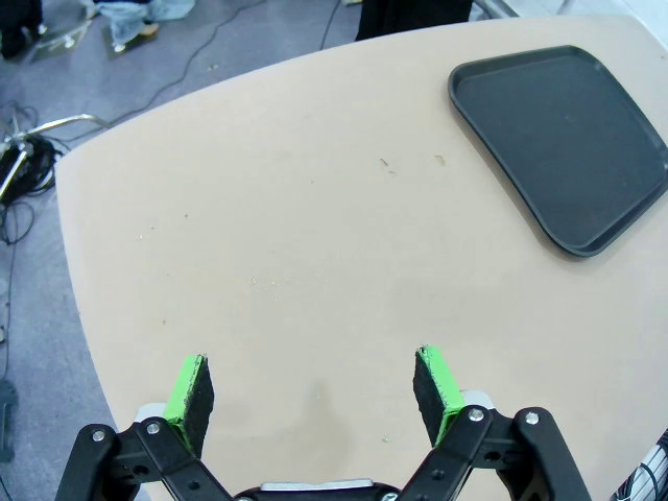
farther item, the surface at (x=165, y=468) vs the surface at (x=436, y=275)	The surface at (x=436, y=275)
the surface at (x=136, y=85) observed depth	145.6 cm
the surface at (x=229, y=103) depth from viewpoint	36.6 cm
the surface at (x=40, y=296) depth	111.0 cm
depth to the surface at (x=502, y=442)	8.7 cm
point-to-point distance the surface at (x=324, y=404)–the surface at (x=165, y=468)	21.7 cm
